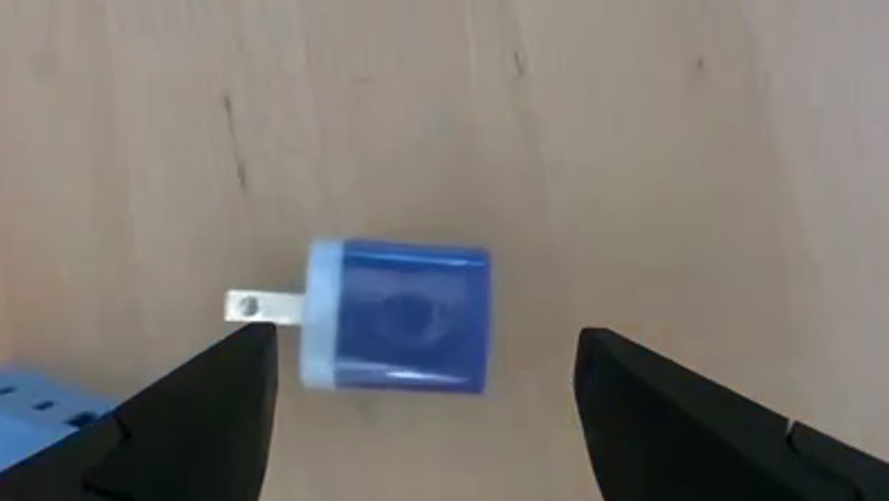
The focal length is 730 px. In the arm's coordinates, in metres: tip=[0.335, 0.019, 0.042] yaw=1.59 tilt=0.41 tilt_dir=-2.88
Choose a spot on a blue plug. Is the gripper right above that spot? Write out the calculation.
Blue plug: at (396, 317)
Going straight down, the gripper lands at: (426, 341)
Offset right in the picture ≈ -0.005 m
Offset up in the picture ≈ 0.005 m
Picture right, in the arm's axes = (cos(yaw), sin(yaw)) = (cos(1.59), sin(1.59)) = (-0.019, 1.000)
Picture up, in the arm's axes = (-sin(yaw), cos(yaw)) = (-1.000, -0.019)
Move = offset right × picture right + offset up × picture up = -0.005 × (-0.019, 1.000) + 0.005 × (-1.000, -0.019) = (-0.005, -0.005) m
New position = tip + move = (0.335, 0.019) + (-0.005, -0.005) = (0.330, 0.014) m
Length of the move = √((-0.005)² + (-0.005)²) = 0.007 m
Lined up (within 0.02 m)? 0.007 < 0.02, so yes
